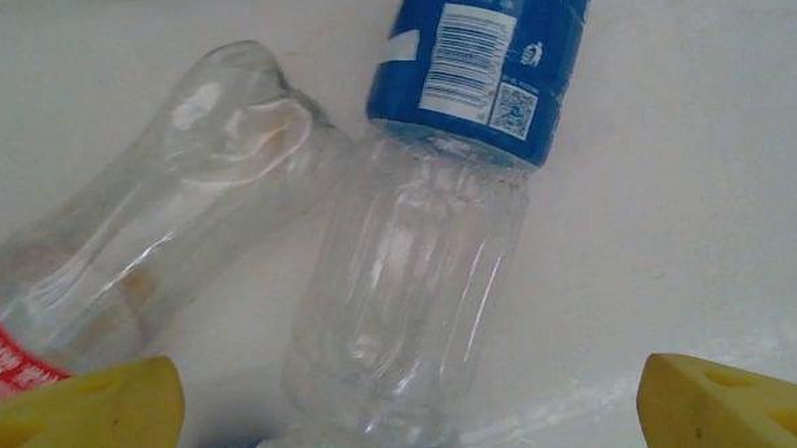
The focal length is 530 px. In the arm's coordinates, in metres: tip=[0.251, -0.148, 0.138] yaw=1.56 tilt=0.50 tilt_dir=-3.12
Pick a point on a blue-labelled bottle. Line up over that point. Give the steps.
Blue-labelled bottle: at (440, 203)
Spot straight below the gripper: (412, 309)
Offset right in the image ≈ 0.009 m
Offset up in the image ≈ 0.033 m
Image right, in the arm's axes = (cos(yaw), sin(yaw)) = (cos(1.56), sin(1.56)) = (0.011, 1.000)
Image up, in the arm's axes = (-sin(yaw), cos(yaw)) = (-1.000, 0.011)
Move = offset right × image right + offset up × image up = 0.009 × (0.011, 1.000) + 0.033 × (-1.000, 0.011) = (-0.033, 0.009) m
Goal = tip + move = (0.251, -0.148) + (-0.033, 0.009) = (0.218, -0.139) m
Length of the move = √((-0.033)² + 0.009²) = 0.034 m
Already lined up (within 0.02 m)? 0.034 ≥ 0.02, so no
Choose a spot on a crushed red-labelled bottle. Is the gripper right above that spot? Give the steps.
Crushed red-labelled bottle: at (173, 215)
Spot straight below the gripper: (412, 309)
Offset right in the image ≈ -0.074 m
Offset up in the image ≈ 0.030 m
Image right, in the arm's axes = (cos(yaw), sin(yaw)) = (cos(1.56), sin(1.56)) = (0.011, 1.000)
Image up, in the arm's axes = (-sin(yaw), cos(yaw)) = (-1.000, 0.011)
Move = offset right × image right + offset up × image up = -0.074 × (0.011, 1.000) + 0.030 × (-1.000, 0.011) = (-0.031, -0.074) m
Goal = tip + move = (0.251, -0.148) + (-0.031, -0.074) = (0.220, -0.222) m
Length of the move = √((-0.031)² + (-0.074)²) = 0.080 m
Lined up (within 0.02 m)? 0.080 ≥ 0.02, so no
